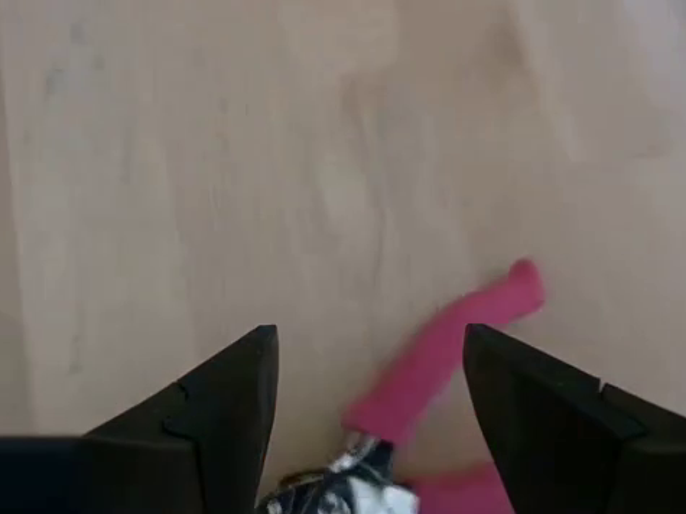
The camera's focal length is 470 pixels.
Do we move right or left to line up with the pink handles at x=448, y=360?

right

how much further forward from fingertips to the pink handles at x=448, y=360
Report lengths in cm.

2.8

